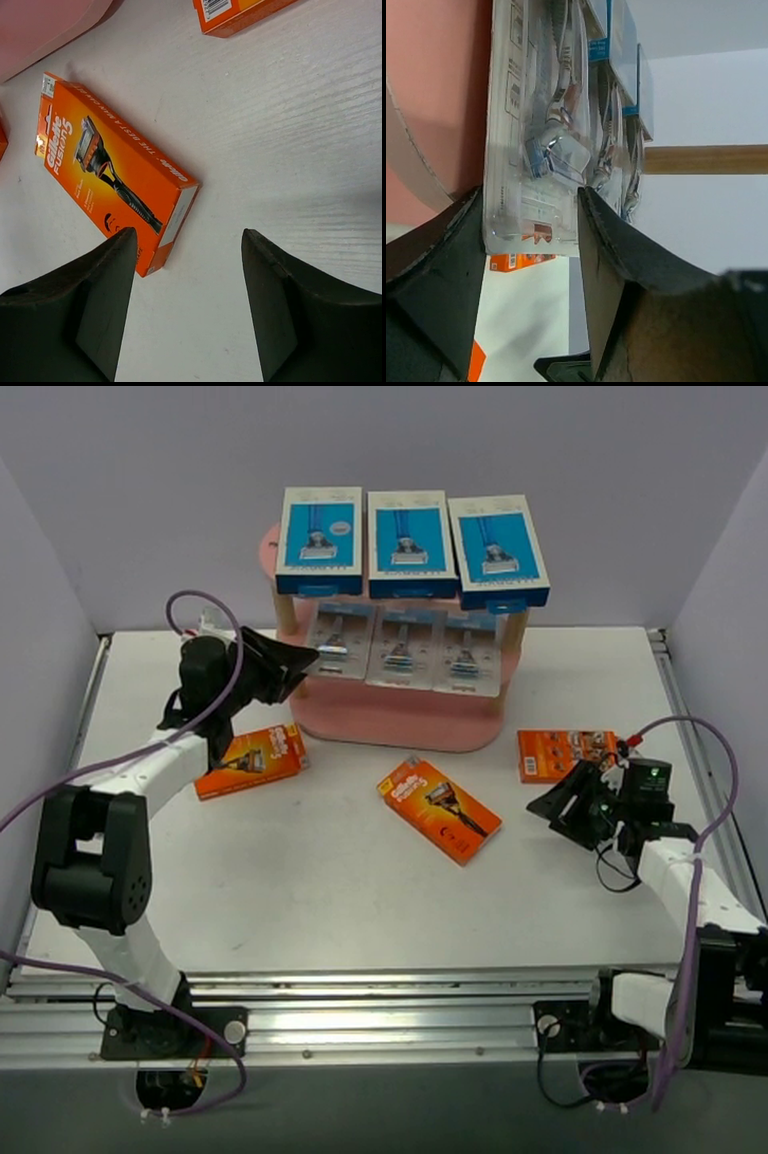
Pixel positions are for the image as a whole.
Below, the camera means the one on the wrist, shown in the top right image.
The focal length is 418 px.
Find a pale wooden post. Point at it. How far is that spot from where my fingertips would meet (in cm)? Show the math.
Where the fingertips would meet: at (534, 192), depth ≈ 14.9 cm
Pale wooden post: at (720, 159), depth ≈ 40.5 cm
Ahead = object depth − fingertip depth = 40.5 − 14.9 = 25.6 cm
Right of the fingertips ≈ 17.3 cm
Down from the fingertips ≈ -0.2 cm
Straight-line distance = √(ahead² + right² + down²) = √(25.6² + 17.3² + (-0.2)²) = 30.9 cm
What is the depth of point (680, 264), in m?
0.080
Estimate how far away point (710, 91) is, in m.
0.799
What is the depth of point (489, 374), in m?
0.527
